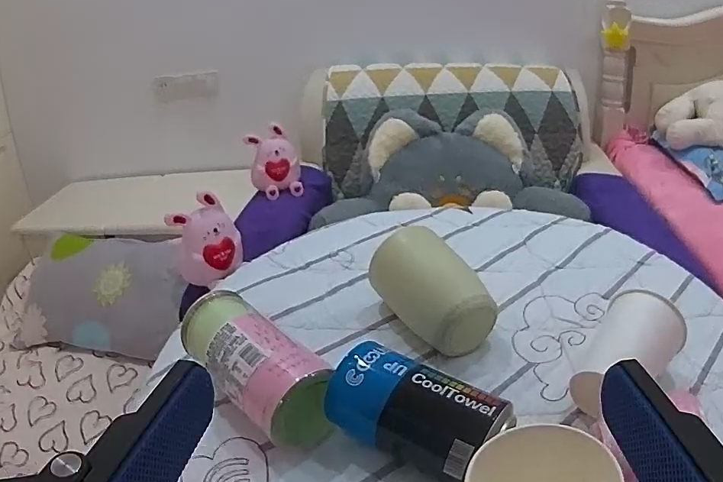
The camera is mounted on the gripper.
With y measured upward from the image's bottom edge, is the y of the green cup greater than the y of the blue-and-black CoolTowel canister @ (418, 413)?
Answer:
yes
Claim one: the pink-and-green canister @ (255, 367) sits left of the green cup. Claim two: the pink-and-green canister @ (255, 367) sits right of the green cup. Which claim is true, the second claim or the first claim?
Answer:
the first claim
Counting sideways only, which of the pink-and-green canister @ (255, 367) or the green cup sits farther from the right side of the frame?
Answer:
the pink-and-green canister
With y pointing up, when moving the mouse from the pink-and-green canister @ (255, 367) to the green cup, is the vertical offset positive or negative?
Answer:
positive
